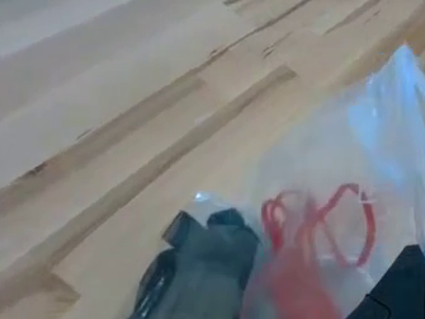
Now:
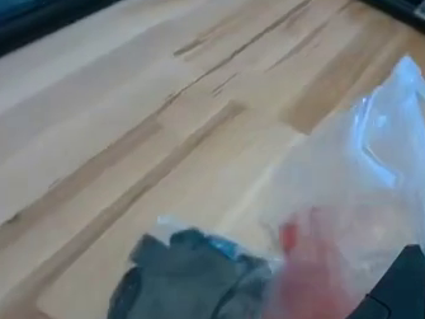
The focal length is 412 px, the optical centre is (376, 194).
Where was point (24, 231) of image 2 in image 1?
[48, 185]
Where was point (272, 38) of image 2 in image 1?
out of view
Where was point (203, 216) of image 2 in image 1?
[243, 194]
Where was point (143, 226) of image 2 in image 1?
[180, 199]
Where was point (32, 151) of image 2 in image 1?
[63, 94]
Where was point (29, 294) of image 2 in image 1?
[49, 257]
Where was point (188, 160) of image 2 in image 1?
[230, 126]
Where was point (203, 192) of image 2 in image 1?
[244, 165]
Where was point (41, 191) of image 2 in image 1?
[69, 140]
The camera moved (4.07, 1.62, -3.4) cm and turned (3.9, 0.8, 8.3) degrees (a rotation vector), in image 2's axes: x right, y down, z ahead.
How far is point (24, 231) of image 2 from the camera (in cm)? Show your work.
Match in image 1: (48, 185)
Lens distortion: too large to triangulate
Depth ≈ 29.5 cm
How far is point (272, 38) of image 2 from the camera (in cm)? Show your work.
Match in image 1: out of view, so can't triangulate
Depth ≈ 49.3 cm
